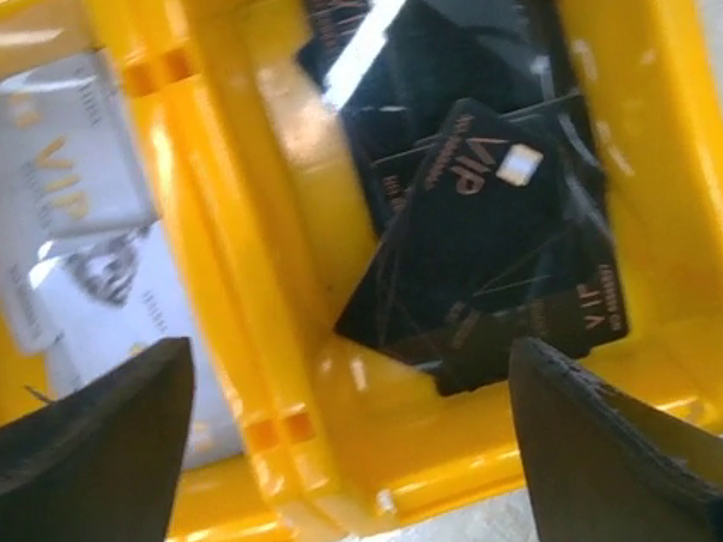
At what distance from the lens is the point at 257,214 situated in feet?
0.56

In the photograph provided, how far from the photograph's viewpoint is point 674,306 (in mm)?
216

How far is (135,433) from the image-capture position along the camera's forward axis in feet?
0.37

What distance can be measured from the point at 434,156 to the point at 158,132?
89 mm

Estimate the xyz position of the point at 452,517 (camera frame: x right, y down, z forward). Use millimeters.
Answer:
(32, 87, 268)

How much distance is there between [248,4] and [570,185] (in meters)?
0.12

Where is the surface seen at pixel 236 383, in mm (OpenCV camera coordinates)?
(-29, 26, 177)

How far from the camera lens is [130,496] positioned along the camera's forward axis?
0.357 ft

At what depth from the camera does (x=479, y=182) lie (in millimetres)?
227

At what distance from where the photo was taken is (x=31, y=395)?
0.836ft

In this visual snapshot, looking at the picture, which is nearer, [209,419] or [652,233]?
[652,233]

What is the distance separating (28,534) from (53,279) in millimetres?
177

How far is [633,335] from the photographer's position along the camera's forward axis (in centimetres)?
24.6

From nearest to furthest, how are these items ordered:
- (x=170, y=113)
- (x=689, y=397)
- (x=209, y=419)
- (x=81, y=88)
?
(x=170, y=113)
(x=689, y=397)
(x=81, y=88)
(x=209, y=419)

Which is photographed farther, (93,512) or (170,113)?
(170,113)

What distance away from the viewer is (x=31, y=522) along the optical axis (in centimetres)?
7.7

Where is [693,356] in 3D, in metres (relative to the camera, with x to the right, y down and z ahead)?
(0.095, 0.024, 0.214)

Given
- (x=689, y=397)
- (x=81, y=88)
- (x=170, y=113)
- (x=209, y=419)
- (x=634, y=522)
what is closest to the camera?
(x=634, y=522)

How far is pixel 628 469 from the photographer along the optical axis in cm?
8.8

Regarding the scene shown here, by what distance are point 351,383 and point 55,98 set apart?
0.13 meters

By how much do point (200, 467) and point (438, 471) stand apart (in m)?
0.09

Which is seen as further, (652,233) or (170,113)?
(652,233)

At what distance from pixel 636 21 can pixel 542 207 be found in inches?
2.80
